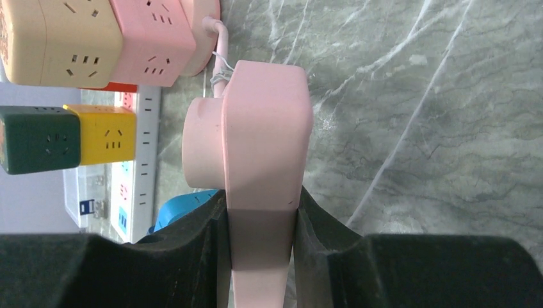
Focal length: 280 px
Which way, right or left, should a helper shove the socket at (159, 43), as seen by the camera, so the gap between it and the gripper shrinks?
Answer:
right
If the picture loses rows of pixels from its bottom, does the pink plug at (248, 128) outlast the socket?
Answer:
no
If the pink plug is nudged a bit to the left in the camera view, does the horizontal gap between it and the socket shrink?
Answer:
yes
